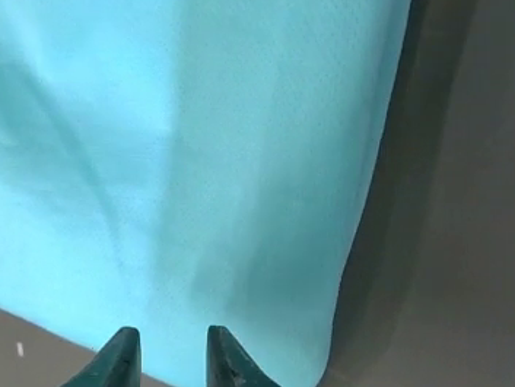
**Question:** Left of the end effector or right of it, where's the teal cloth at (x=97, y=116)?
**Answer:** I'd say left.

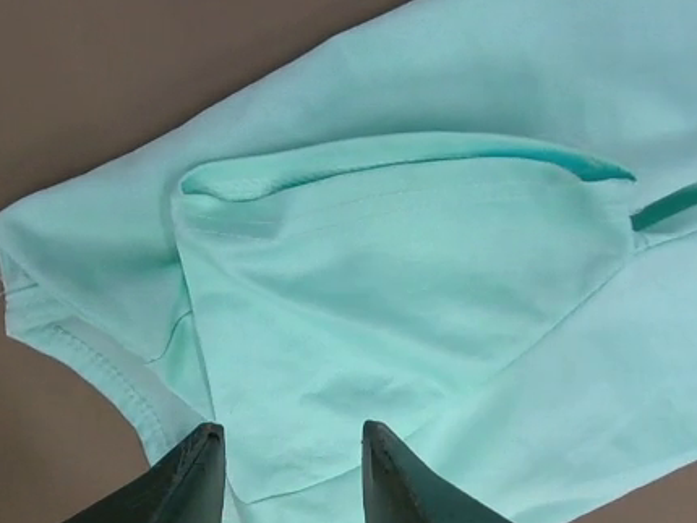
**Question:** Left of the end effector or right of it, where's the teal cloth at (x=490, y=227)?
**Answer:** I'd say right.

